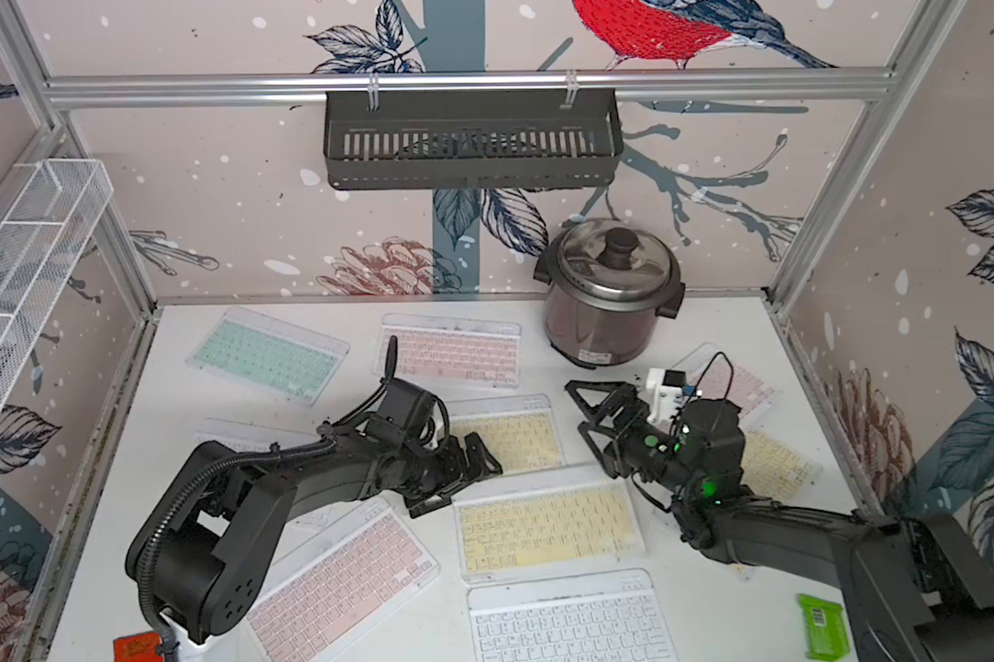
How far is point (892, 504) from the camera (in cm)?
98.6
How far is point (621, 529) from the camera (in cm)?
90.5
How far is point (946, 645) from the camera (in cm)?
45.4
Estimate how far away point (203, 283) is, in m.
1.254
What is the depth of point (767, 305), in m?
1.248
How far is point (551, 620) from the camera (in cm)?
85.8
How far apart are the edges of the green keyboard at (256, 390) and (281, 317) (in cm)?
15.2
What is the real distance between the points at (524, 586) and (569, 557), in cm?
7.2
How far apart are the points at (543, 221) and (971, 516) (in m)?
0.728
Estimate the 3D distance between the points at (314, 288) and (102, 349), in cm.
39.0
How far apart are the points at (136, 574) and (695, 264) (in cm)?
104.7
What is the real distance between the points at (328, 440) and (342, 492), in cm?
5.7
